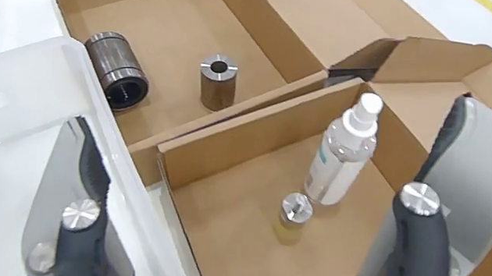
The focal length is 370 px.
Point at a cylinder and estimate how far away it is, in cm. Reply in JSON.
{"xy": [124, 84], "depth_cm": 38.5}
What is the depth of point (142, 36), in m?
0.46
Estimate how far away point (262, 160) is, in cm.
37.7
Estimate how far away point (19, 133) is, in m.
0.36
